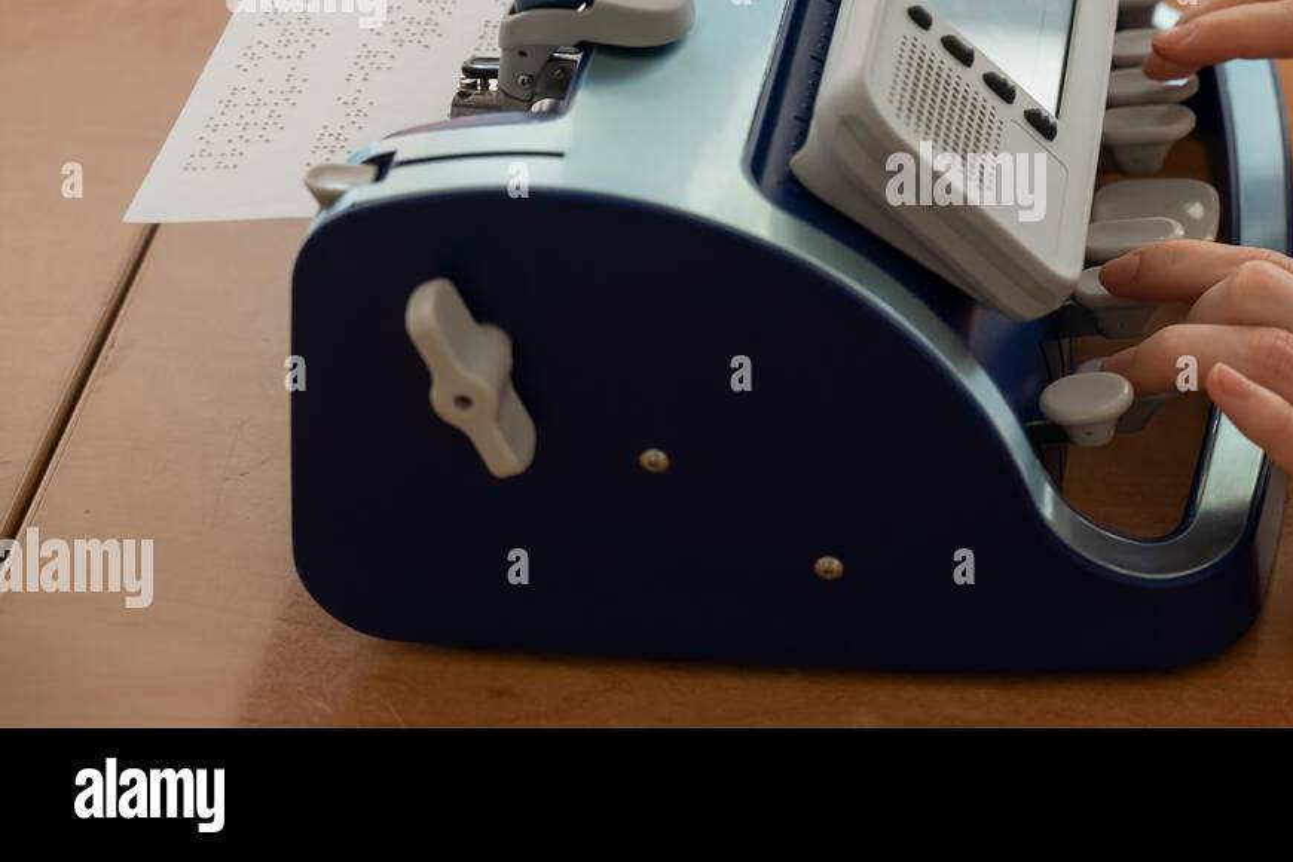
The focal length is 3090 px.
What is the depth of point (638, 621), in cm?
97.6
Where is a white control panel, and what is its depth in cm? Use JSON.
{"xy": [972, 33], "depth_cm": 101.0}
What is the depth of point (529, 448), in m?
0.935
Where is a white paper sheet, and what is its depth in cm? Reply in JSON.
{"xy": [366, 11], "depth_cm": 115.2}
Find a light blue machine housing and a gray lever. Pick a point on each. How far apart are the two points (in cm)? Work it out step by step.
Light blue machine housing: pixel (723, 287), depth ~ 91.3 cm
Gray lever: pixel (470, 376), depth ~ 90.5 cm
Gap across the image ~ 7.8 cm
Depth gap = 91.3 - 90.5 = 0.8 cm
Total distance = sqrt(gap across the image**2 + depth gap**2) = sqrt(7.8**2 + 0.8**2) = 7.8 cm
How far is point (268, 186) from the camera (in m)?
1.046
